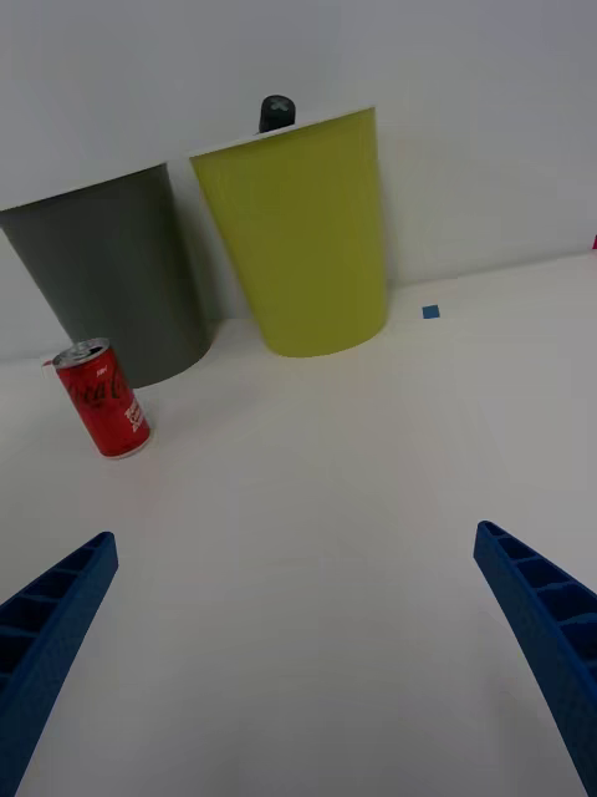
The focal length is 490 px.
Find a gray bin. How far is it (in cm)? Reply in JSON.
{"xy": [117, 274], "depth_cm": 51.9}
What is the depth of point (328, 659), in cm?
24.7
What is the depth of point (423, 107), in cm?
56.2
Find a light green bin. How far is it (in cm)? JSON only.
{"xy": [306, 229], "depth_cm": 47.5}
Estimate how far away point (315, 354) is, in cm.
55.7
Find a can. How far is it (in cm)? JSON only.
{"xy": [105, 400], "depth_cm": 43.1}
